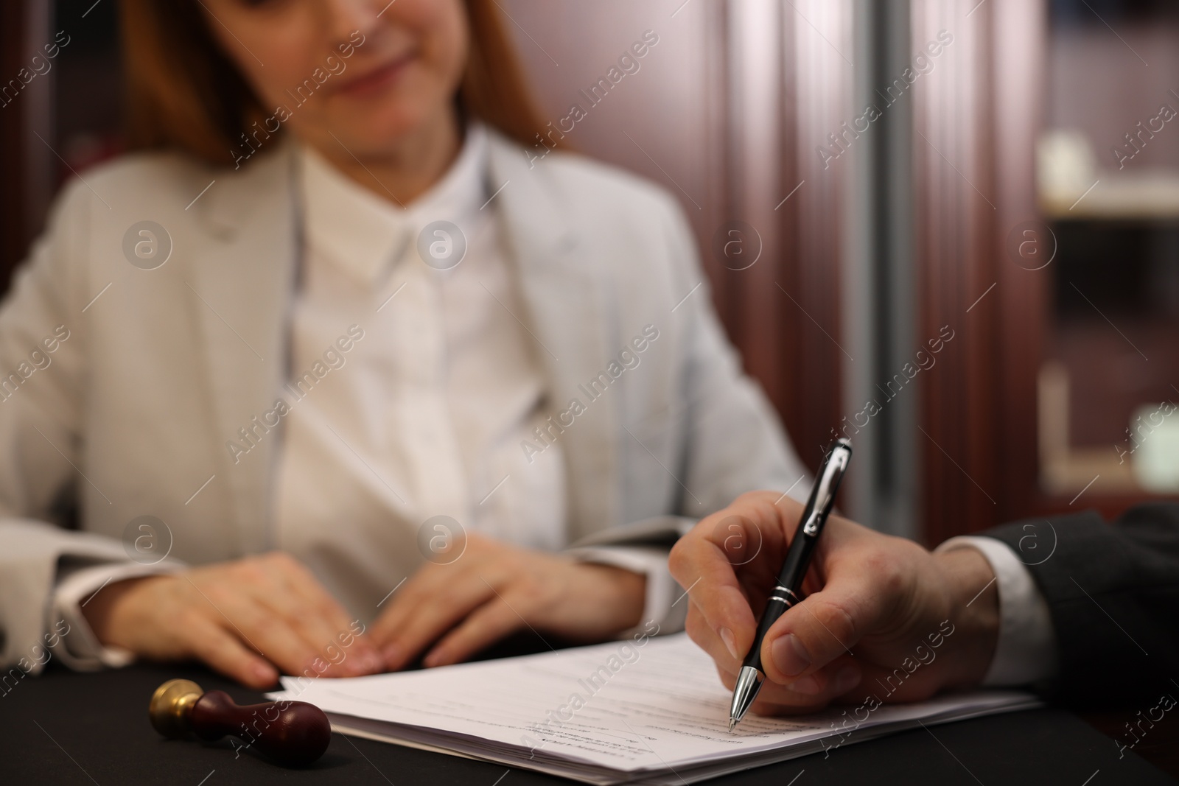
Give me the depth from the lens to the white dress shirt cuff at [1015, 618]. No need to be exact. 64 centimeters
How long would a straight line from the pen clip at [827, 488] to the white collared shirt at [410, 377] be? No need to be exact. 52 centimeters
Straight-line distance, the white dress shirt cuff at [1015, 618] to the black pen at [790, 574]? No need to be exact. 12 centimeters
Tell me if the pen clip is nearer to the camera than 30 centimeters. no
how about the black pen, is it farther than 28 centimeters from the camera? yes
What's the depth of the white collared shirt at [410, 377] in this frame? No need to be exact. 106 centimeters
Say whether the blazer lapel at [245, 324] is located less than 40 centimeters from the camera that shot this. no
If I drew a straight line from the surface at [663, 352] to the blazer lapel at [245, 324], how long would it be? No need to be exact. 32 centimeters
